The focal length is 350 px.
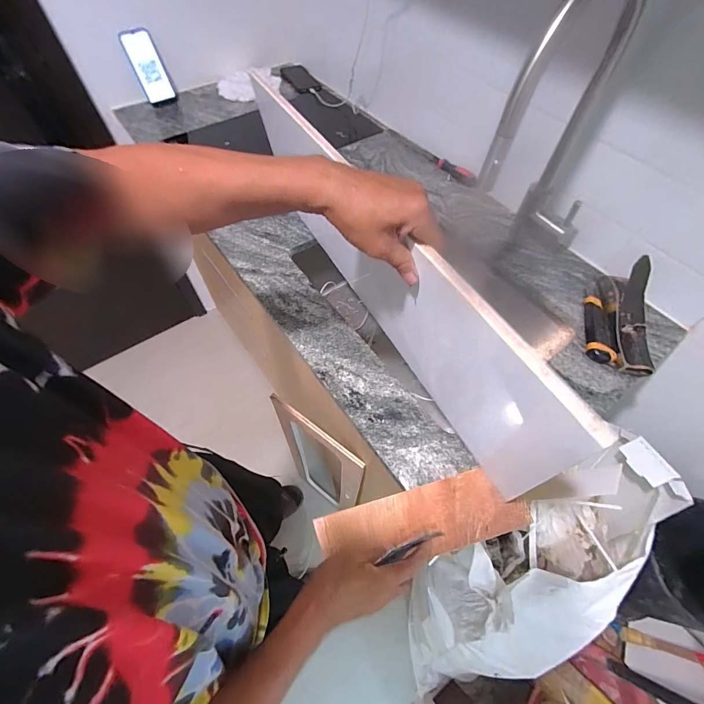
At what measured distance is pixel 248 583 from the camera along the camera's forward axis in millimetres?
375

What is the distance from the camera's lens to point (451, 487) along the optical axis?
0.46 metres

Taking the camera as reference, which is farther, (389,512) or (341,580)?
(389,512)

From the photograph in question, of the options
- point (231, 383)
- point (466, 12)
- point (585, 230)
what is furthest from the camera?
point (231, 383)

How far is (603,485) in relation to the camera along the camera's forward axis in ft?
1.64

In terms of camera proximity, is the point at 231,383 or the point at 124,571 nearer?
the point at 124,571

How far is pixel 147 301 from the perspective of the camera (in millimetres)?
1591

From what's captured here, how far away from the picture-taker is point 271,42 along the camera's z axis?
109.6cm

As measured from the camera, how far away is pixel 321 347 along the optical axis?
59.6cm

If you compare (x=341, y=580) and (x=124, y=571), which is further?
(x=341, y=580)

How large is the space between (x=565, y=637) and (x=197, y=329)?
1.64 m

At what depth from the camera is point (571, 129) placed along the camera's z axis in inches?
22.91

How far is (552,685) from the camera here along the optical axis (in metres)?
0.90

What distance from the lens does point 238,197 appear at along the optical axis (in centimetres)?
31.7

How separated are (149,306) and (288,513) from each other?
110.6 cm

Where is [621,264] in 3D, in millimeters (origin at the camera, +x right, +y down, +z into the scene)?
(510, -165, 667)

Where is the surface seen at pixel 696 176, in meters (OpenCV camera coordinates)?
(0.555, -0.282, 0.567)

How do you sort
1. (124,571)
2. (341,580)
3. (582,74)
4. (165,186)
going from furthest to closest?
1. (582,74)
2. (341,580)
3. (165,186)
4. (124,571)

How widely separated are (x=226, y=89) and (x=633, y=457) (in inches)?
52.46

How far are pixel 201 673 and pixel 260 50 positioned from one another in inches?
59.06

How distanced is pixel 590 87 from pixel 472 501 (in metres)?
0.64

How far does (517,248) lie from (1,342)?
78.3 centimetres

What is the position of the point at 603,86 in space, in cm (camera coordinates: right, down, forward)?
(37.9, -40.0, 53.0)
